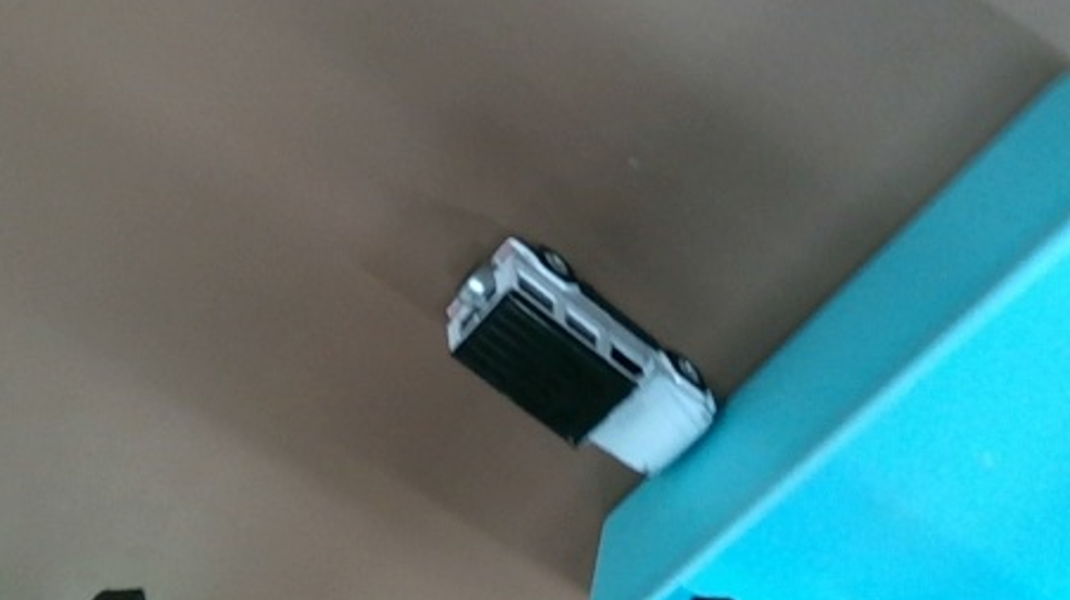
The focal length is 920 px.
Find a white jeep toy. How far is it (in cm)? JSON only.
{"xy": [577, 354], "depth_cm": 38.0}
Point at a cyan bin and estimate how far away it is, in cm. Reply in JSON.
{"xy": [1002, 496], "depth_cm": 43.4}
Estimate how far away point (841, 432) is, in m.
0.323
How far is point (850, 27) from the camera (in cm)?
36.1
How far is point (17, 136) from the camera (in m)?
0.427
